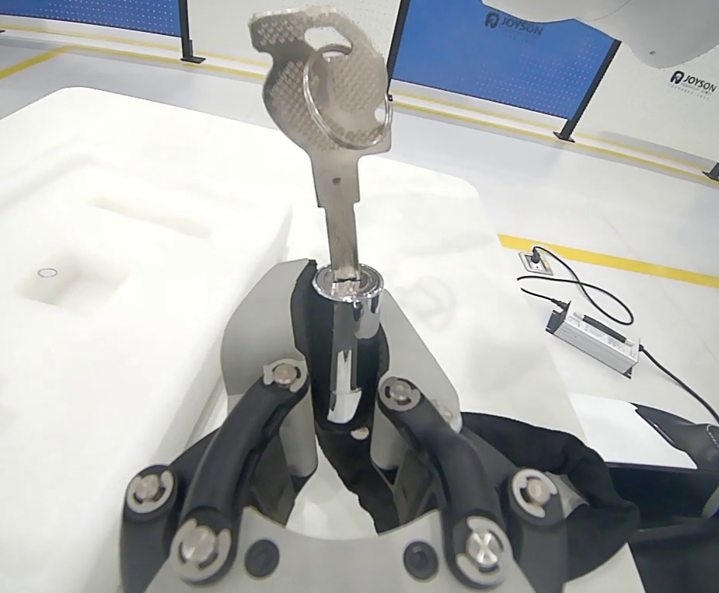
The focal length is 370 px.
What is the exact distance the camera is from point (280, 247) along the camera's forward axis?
0.33 meters

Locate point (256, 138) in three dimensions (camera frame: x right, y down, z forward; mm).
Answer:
(-139, -214, 496)

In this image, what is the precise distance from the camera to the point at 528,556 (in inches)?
2.48

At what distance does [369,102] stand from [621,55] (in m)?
3.53

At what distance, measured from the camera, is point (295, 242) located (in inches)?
14.16

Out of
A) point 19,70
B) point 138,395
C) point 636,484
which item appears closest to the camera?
point 138,395

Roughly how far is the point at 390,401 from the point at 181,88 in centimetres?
277.8

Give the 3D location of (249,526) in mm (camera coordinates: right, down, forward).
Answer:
(-19, 40, 63)

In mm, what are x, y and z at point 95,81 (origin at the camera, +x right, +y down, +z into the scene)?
(-1578, -1293, 2087)

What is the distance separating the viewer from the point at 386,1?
2.35 meters

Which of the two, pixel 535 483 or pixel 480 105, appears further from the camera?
pixel 480 105

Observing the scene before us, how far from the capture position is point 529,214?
77.93 inches

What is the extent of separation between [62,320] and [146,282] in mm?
51

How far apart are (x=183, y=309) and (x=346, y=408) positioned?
0.15 meters

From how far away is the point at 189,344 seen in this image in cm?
20.3

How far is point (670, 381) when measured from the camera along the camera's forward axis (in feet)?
4.17

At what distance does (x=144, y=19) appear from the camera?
247.6 cm

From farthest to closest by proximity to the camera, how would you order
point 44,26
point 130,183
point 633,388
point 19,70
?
point 44,26
point 19,70
point 633,388
point 130,183

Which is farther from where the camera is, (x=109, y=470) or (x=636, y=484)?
(x=636, y=484)

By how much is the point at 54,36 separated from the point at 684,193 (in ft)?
15.73

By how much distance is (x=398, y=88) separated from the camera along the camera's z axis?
9.282ft

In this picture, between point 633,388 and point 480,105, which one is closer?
point 633,388

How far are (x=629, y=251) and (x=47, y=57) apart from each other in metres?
3.71
